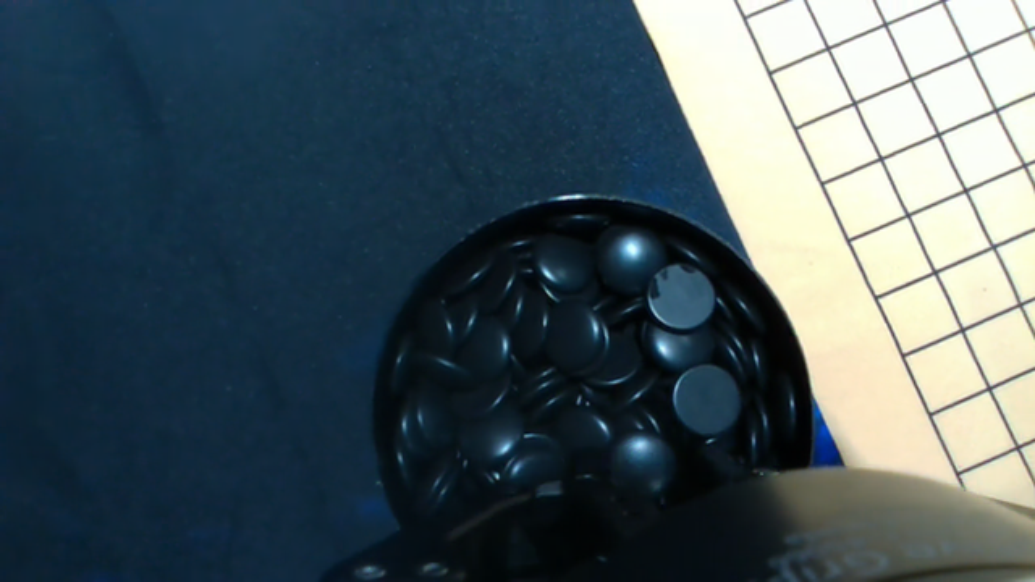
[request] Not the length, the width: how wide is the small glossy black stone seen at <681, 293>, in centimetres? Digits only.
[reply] 2.0
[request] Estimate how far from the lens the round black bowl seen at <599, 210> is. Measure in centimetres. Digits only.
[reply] 22.1
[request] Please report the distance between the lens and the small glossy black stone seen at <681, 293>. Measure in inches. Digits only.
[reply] 8.6
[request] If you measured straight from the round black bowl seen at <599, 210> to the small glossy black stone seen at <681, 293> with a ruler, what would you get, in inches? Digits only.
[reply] 1.4
